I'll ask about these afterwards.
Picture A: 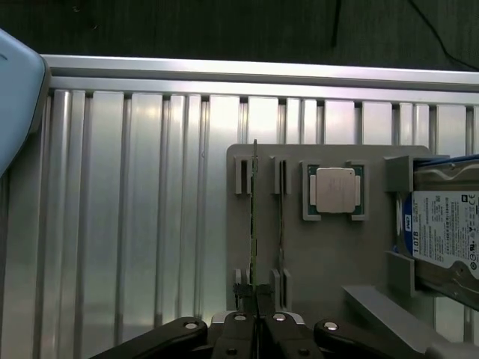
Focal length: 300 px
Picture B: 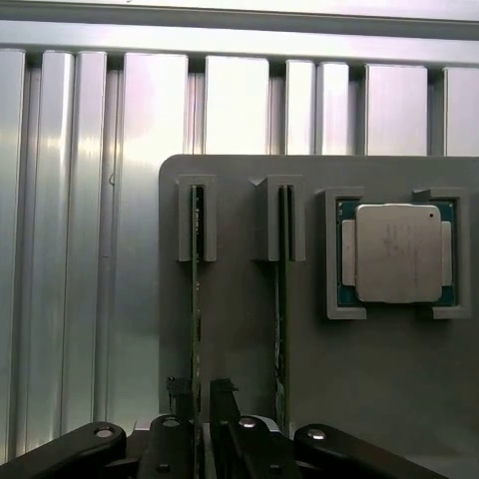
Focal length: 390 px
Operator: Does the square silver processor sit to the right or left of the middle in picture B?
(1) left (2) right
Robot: (2)
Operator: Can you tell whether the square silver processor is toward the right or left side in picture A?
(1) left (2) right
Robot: (2)
